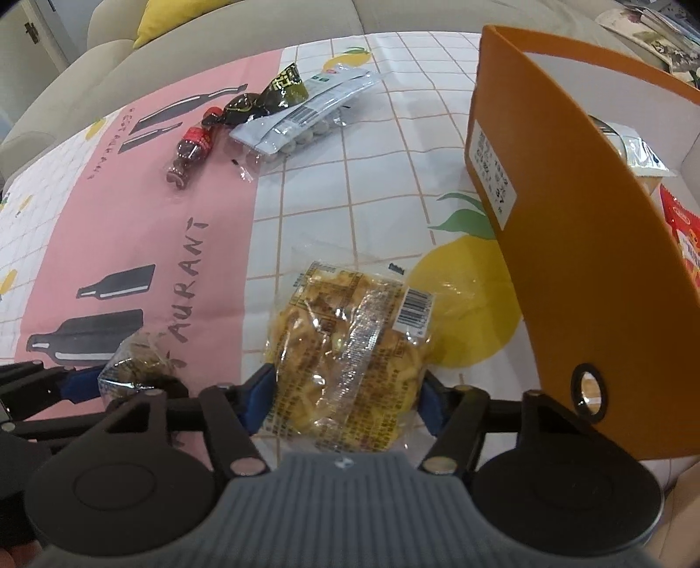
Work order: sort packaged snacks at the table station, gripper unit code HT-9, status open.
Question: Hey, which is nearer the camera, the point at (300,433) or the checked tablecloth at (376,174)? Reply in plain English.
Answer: The point at (300,433), I think.

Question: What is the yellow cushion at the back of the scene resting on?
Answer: The yellow cushion is resting on a beige sofa.

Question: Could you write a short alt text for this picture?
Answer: A black gripper reaches for a clear-wrapped snack on a patterned tablecloth, with an open box to the right.

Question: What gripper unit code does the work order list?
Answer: HT-9

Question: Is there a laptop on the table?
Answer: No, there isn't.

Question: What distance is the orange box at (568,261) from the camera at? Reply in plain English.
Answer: I'd estimate 11.6 cm.

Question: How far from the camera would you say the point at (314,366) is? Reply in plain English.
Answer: Depth: 13.2 cm.

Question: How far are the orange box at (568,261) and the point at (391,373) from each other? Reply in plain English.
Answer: ~9.0 cm

